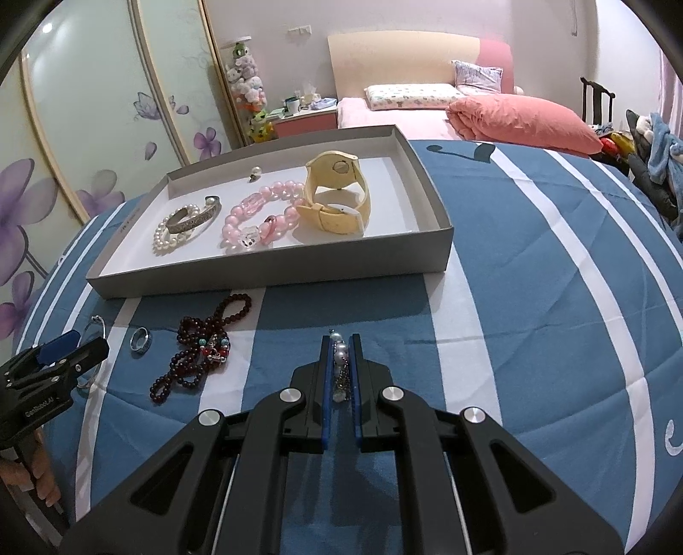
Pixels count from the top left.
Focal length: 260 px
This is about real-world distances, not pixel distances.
The Euclidean distance from point x=315, y=491 to point x=212, y=125 measures 2092 mm.
Seen from the camera, point x=236, y=139 lies at a depth of 1919 mm.
Straight-line distance, point x=328, y=190 to point x=371, y=60: 1960 mm.
In camera coordinates, point x=212, y=125 has a depth of 1528 mm.
Between point x=194, y=191 and point x=371, y=60, the one more in the foreground is point x=194, y=191.
Measured from the camera, point x=407, y=423 is 63 mm away.
